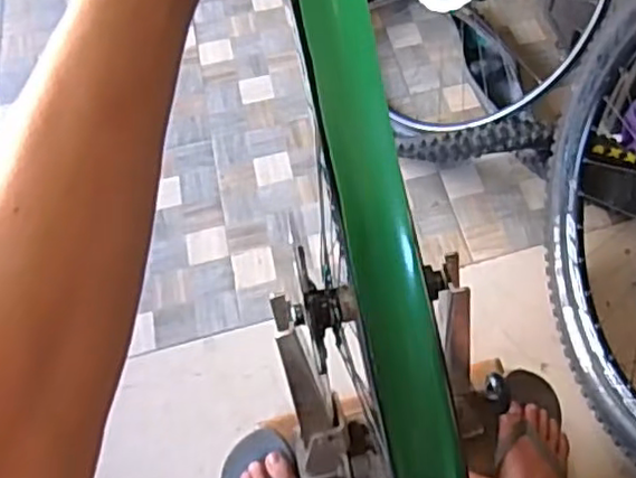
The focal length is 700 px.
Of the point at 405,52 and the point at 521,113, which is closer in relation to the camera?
the point at 521,113

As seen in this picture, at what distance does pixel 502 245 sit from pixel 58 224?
102.8cm

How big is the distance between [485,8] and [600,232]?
1.935ft

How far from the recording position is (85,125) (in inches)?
11.45

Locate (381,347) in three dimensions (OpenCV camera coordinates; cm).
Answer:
(3.0, 4.8, 32.6)

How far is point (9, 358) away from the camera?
10.53 inches

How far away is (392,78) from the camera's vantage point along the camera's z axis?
1.419 metres

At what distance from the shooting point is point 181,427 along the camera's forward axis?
1.146 m

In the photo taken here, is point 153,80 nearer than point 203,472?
Yes

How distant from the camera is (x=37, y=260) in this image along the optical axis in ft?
0.902

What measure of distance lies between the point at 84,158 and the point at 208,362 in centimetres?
92.4

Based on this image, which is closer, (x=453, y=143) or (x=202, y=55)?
(x=453, y=143)

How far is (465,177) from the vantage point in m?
1.293

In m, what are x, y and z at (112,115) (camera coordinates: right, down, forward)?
(-0.081, -0.051, 0.297)

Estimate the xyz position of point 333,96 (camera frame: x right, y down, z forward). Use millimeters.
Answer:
(8, -67, 327)

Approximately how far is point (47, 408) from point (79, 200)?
7.5 cm

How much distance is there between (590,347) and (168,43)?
2.907 ft

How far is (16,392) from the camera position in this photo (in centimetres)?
26.9

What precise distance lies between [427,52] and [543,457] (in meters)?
0.833

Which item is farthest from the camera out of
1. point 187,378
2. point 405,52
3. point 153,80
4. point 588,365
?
point 405,52

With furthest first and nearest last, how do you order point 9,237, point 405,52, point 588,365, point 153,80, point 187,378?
1. point 405,52
2. point 187,378
3. point 588,365
4. point 153,80
5. point 9,237

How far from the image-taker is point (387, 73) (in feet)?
4.717

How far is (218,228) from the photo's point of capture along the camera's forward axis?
1.307 metres
